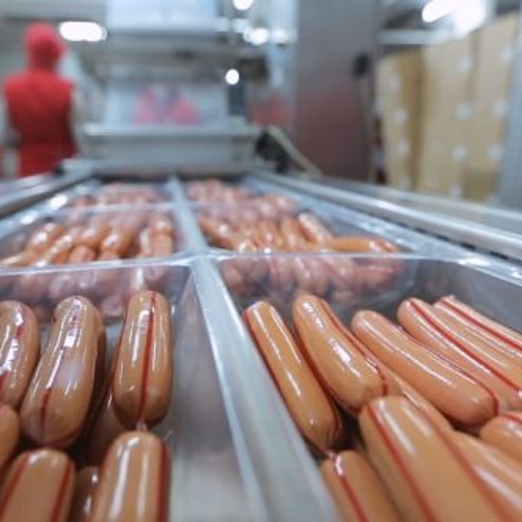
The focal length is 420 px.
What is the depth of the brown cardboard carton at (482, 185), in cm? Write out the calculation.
Edges: (463, 185), (496, 185)
Real span ~ 23.7 cm
Span in pixels = 496 - 463 = 33 px
Depth = focal length * real span / span in pixels = 420 * 23.7 / 33 = 301.6 cm
